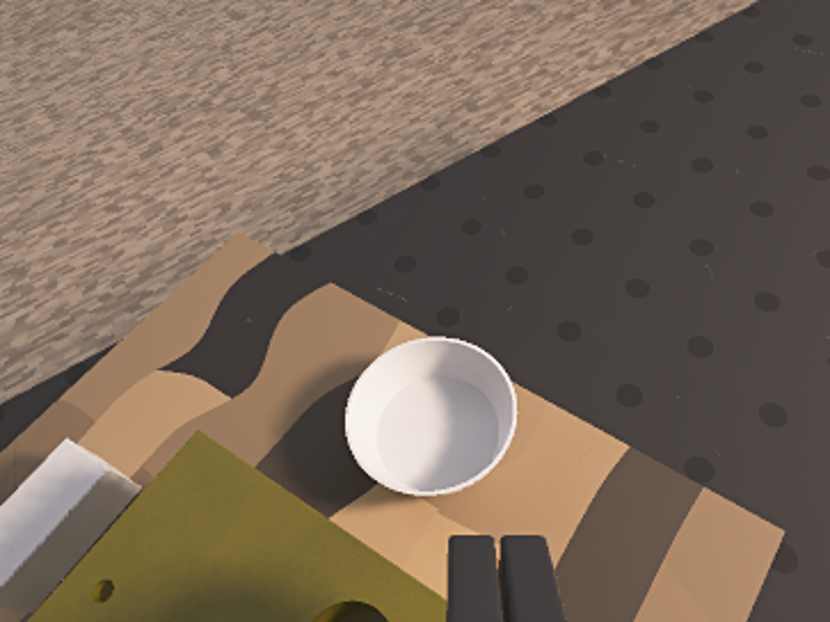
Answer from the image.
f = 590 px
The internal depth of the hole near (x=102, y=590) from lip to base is 0.3 cm.
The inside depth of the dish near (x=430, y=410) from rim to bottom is 2.0 cm.
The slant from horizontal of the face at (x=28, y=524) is 0°.
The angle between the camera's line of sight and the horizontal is 54°.
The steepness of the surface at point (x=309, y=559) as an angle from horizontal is 0°.
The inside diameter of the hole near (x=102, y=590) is 0.6 cm.
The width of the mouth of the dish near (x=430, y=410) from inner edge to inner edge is 6.6 cm.
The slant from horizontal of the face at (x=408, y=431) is 0°.
